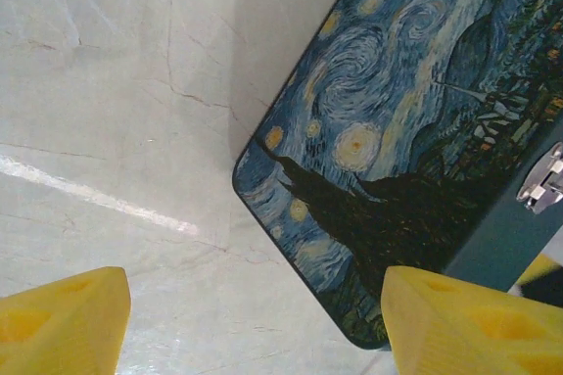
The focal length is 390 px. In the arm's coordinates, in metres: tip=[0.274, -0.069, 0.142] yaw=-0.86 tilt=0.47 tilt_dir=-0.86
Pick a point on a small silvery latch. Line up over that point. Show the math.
Small silvery latch: at (547, 179)
Going straight down, the gripper lands at: (139, 113)
Error right in the picture ≈ 0.109 m
Error up in the picture ≈ 0.002 m
Picture right, in the arm's axes = (cos(yaw), sin(yaw)) = (cos(-0.86), sin(-0.86)) = (0.652, -0.758)
Picture up, in the arm's axes = (-sin(yaw), cos(yaw)) = (0.758, 0.652)
Move = error right * picture right + error up * picture up = 0.109 * (0.652, -0.758) + 0.002 * (0.758, 0.652) = (0.073, -0.081) m
New position = tip + move = (0.274, -0.069) + (0.073, -0.081) = (0.347, -0.150) m
Distance to move = sqrt(0.073^2 + (-0.081)^2) = 0.109 m
Lined up before the move (within 0.02 m)? 0.109 >= 0.02, so no
